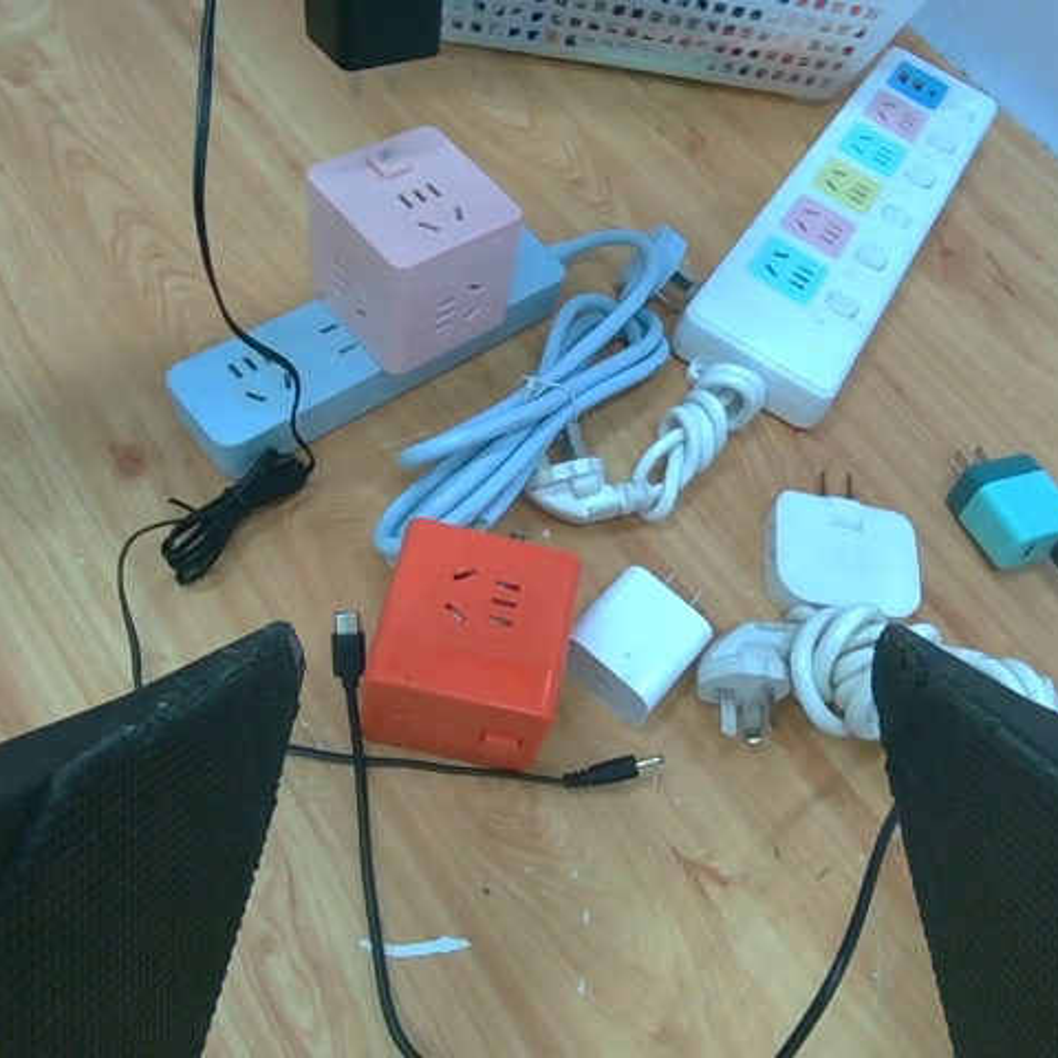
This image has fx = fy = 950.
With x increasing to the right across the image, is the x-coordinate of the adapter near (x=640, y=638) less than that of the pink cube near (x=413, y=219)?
no

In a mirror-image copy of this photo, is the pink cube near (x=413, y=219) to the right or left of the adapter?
right

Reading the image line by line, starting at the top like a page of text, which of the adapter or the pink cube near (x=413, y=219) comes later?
the adapter

